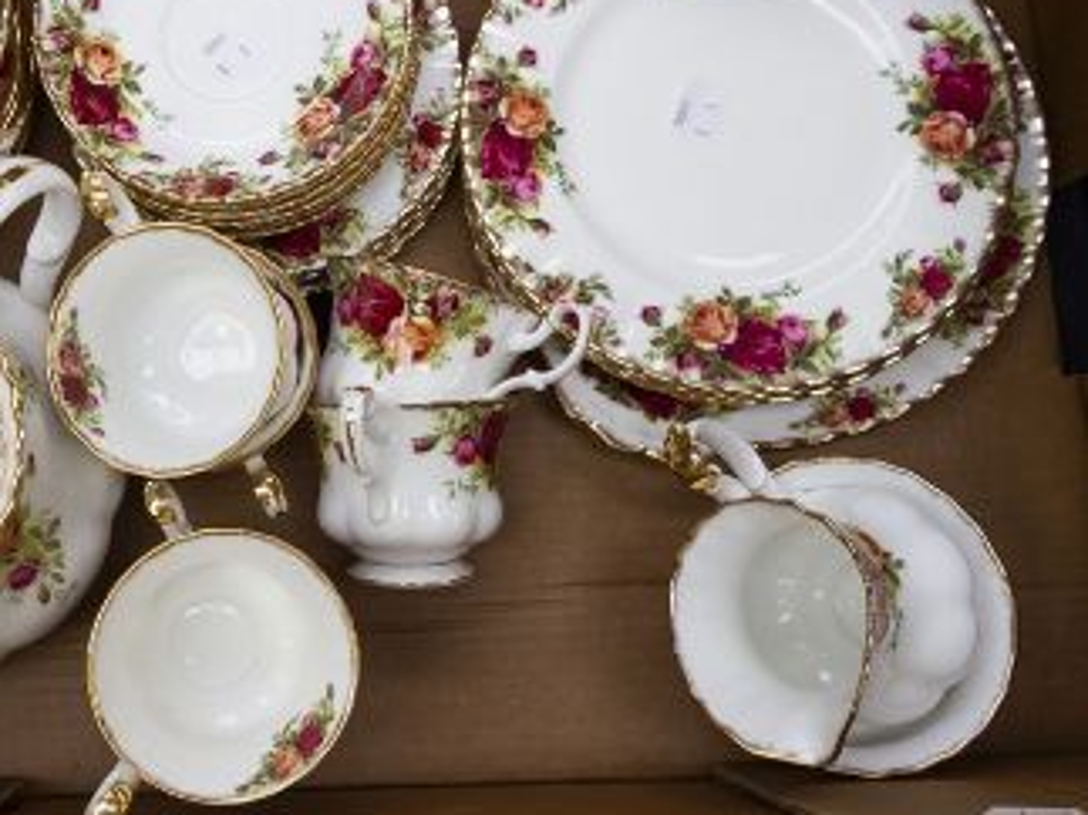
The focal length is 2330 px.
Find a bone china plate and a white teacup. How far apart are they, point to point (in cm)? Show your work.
Bone china plate: pixel (742, 133), depth: about 88.4 cm
White teacup: pixel (217, 668), depth: about 84.5 cm
Difference in the image plane: about 27.9 cm
Depth difference = 88.4 - 84.5 = 3.9 cm
Straight-line distance = sqrt(difference in the image plane^2 + depth difference^2) = sqrt(27.9^2 + 3.9^2) = 28.2 cm
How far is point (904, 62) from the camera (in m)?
0.874
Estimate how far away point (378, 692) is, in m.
0.878
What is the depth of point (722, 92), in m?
0.888
